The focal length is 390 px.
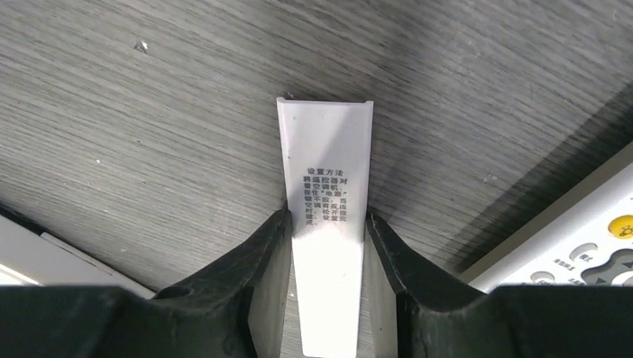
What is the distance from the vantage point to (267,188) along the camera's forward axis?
14.4 cm

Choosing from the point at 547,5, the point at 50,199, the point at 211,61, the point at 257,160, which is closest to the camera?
the point at 547,5

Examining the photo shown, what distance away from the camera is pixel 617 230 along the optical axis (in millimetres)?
108

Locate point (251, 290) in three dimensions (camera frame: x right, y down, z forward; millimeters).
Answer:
(-12, 21, 74)

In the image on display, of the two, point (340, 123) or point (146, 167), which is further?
point (146, 167)

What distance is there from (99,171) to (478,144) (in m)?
0.14

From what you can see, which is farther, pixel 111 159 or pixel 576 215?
pixel 111 159

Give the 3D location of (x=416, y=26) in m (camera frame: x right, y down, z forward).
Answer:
(0.027, -0.041, 0.103)

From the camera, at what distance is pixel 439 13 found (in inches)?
3.93

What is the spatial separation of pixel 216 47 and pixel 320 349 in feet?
0.52

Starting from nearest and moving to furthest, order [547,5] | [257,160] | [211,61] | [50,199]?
[547,5] → [211,61] → [257,160] → [50,199]

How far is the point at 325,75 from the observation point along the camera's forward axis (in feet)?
0.38

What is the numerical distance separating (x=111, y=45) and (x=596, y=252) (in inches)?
6.26

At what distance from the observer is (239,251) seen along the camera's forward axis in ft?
0.33

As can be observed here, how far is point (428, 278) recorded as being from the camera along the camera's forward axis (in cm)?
8.1

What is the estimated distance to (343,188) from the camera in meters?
0.13

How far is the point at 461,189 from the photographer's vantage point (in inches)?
5.33

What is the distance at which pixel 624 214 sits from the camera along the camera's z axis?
0.349ft

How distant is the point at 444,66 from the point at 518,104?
0.03 meters

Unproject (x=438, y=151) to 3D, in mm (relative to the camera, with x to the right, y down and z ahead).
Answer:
(40, -9, 126)

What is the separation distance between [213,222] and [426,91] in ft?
0.32

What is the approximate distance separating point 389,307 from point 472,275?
0.08 meters

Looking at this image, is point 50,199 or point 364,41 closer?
point 364,41
